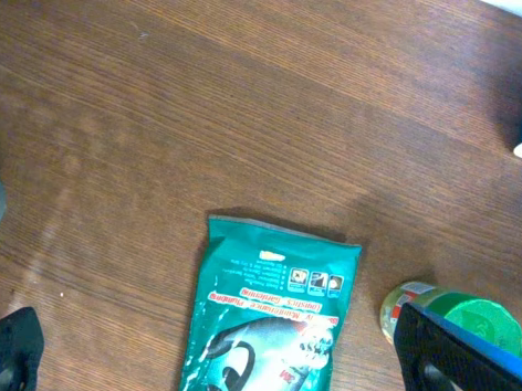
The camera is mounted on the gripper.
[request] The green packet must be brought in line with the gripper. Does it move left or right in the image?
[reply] left
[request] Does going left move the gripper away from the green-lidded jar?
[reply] yes
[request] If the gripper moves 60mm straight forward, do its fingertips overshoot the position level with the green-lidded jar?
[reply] no
